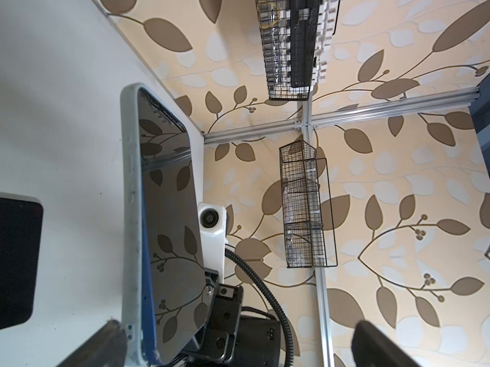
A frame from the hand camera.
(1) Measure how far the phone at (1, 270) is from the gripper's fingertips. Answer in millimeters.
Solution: Roughly 341 mm.
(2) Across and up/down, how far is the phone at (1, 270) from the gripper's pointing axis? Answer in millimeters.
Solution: 284 mm left and 105 mm down.
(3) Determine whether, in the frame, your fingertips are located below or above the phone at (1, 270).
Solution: Below.
